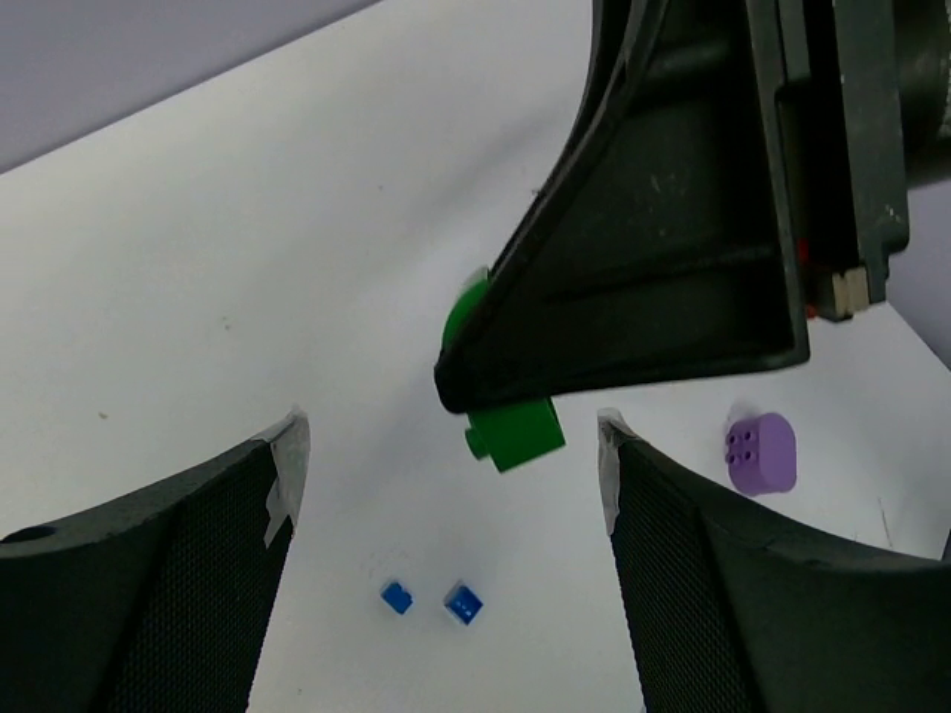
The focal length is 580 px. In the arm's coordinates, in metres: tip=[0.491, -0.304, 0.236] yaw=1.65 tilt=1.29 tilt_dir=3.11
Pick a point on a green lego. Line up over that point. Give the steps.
Green lego: at (516, 434)
Where the gripper would land: (450, 429)
Error right in the image ≈ 0.018 m
Error up in the image ≈ 0.000 m
Image right, in the arm's axes = (cos(yaw), sin(yaw)) = (cos(1.65), sin(1.65)) = (-0.079, 0.997)
Image up, in the arm's axes = (-sin(yaw), cos(yaw)) = (-0.997, -0.079)
Move = error right × image right + error up × image up = 0.018 × (-0.079, 0.997) + 0.000 × (-0.997, -0.079) = (-0.001, 0.018) m
Target = tip + move = (0.491, -0.304) + (-0.001, 0.018) = (0.490, -0.286) m
Distance to move = √((-0.001)² + 0.018²) = 0.018 m
Lined up to begin with (within 0.02 m)? 0.018 < 0.02, so yes
